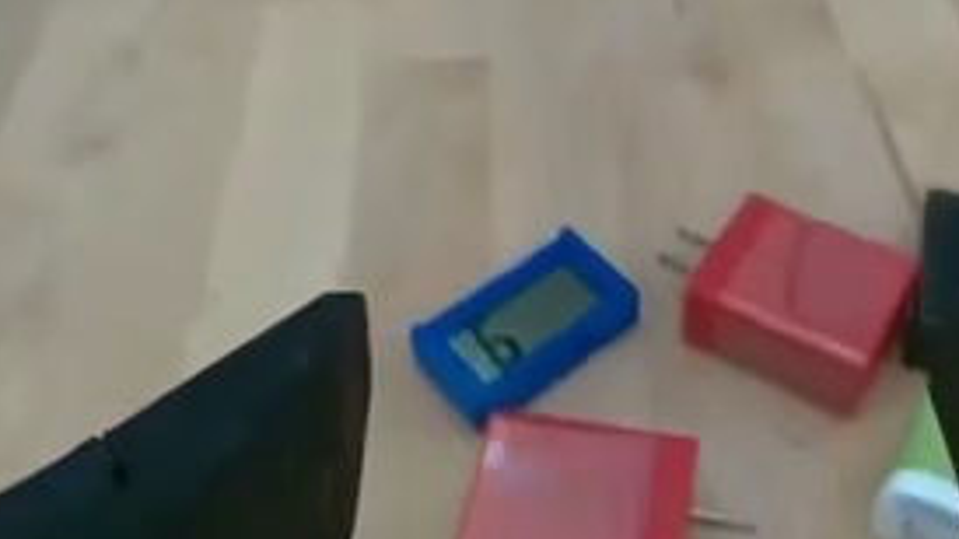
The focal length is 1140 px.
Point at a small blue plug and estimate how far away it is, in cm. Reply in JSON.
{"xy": [526, 323], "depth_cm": 33.4}
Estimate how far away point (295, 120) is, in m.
0.422
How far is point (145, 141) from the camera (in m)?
0.419
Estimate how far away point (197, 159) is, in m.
0.411
